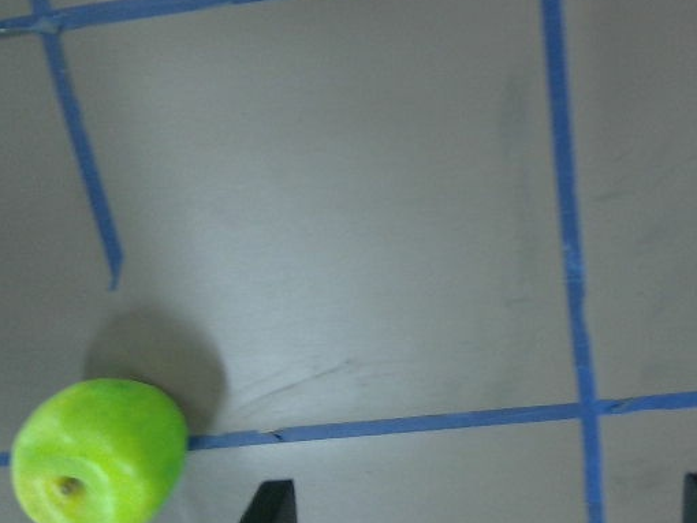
end effector tip to the apple at pixel 97,455 distance:
9.1 inches
